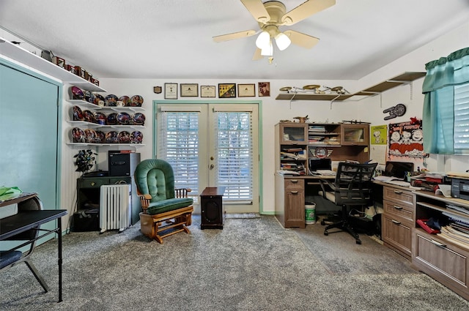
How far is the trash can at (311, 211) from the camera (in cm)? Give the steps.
Edge pixels: (310, 202), (310, 224)
Actual span ≈ 36.9 cm
Apparent span = 224 − 202 = 22 px
Focal length ≈ 200 px
Distance from the camera = focal length × actual span / apparent span = 200 × 36.9 / 22 = 335.5 cm
